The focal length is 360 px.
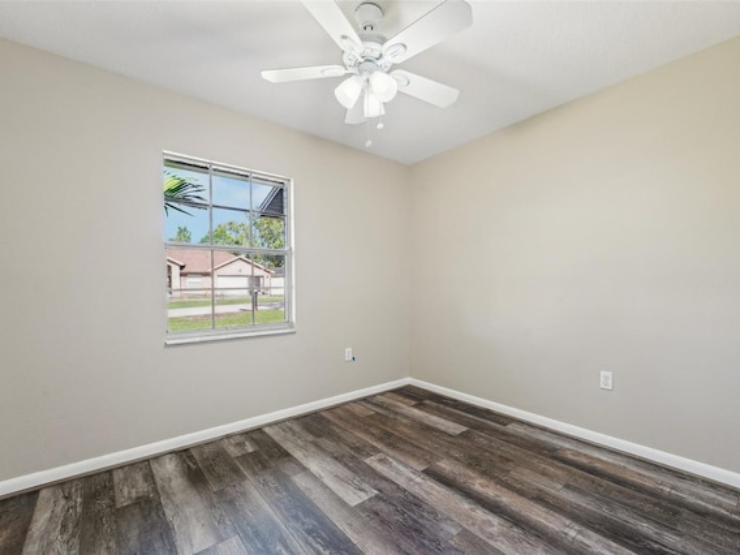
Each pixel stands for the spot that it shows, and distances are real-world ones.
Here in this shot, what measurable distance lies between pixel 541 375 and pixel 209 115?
321 cm

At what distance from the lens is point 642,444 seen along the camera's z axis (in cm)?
226

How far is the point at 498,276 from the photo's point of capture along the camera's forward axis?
3.11 metres

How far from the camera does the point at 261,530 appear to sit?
167 centimetres

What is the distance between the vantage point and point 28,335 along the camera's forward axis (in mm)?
2047

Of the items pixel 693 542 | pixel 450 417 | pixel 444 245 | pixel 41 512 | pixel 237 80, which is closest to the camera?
pixel 693 542

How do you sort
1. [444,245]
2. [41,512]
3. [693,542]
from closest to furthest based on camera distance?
[693,542] → [41,512] → [444,245]

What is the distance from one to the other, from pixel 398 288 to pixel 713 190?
2.58 meters

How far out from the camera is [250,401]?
9.33 feet

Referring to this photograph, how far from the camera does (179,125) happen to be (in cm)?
254

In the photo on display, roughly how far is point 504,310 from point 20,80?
11.6 feet

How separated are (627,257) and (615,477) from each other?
1.36 meters

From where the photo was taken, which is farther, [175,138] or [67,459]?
[175,138]

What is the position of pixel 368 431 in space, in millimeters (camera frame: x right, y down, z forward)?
(-10, 1174, 2724)

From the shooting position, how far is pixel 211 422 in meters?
2.66

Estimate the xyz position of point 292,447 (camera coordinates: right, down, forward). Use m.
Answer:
(-0.53, 1.18, 2.49)

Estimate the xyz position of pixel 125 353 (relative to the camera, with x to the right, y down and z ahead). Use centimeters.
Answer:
(-156, 49, 233)

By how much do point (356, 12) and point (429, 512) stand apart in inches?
97.4

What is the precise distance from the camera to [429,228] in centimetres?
376

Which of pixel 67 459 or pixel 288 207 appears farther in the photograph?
pixel 288 207

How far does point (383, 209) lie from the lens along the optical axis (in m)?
3.74

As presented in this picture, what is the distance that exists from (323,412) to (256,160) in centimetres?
218

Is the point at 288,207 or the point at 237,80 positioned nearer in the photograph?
the point at 237,80
